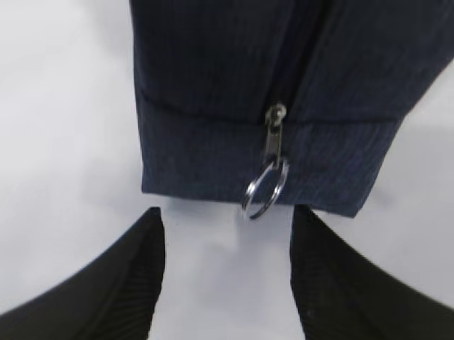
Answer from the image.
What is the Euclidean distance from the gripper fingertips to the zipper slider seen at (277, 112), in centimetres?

about 4.4 centimetres

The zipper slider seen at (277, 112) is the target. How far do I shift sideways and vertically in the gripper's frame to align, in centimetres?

1.8 centimetres to the right; 3.8 centimetres up

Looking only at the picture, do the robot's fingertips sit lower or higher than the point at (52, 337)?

higher

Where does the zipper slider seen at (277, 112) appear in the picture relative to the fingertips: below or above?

above

